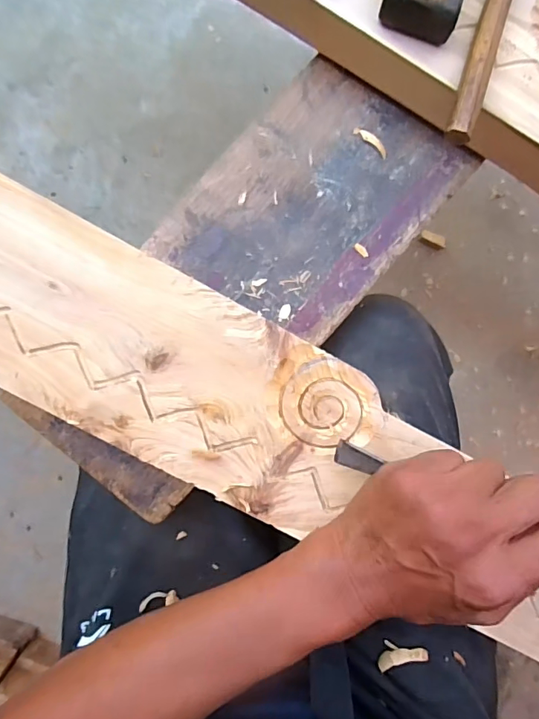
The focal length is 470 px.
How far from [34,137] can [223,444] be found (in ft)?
2.76

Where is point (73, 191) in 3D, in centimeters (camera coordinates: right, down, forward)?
(-34.7, -29.8, 89.6)

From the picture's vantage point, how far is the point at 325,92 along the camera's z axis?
1.206 feet

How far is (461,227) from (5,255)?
0.82 m

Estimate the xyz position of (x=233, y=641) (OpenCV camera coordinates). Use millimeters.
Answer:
(-20, 163, 268)

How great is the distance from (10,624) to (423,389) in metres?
0.92

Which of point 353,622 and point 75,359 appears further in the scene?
point 75,359

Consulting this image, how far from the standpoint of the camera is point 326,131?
367 millimetres

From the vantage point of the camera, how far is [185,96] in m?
0.92

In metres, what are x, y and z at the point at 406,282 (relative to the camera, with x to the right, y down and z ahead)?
(0.262, -0.145, 0.889)

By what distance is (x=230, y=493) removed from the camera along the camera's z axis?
30.8 cm

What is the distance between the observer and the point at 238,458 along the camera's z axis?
0.31m

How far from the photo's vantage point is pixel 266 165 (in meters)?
0.37

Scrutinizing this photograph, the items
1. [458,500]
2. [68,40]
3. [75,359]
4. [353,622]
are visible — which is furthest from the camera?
[68,40]

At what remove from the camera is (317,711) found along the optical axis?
0.32 m

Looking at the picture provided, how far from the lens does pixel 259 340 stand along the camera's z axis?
0.31 m

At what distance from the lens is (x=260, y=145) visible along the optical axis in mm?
366

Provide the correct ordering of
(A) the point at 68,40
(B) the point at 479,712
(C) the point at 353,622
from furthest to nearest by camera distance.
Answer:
(A) the point at 68,40 → (B) the point at 479,712 → (C) the point at 353,622

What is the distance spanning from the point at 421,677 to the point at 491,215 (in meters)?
0.83

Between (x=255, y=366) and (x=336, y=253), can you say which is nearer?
(x=255, y=366)

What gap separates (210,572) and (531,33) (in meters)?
0.47

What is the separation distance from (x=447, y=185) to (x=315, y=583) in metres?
0.31

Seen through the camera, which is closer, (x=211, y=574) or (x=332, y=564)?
(x=332, y=564)
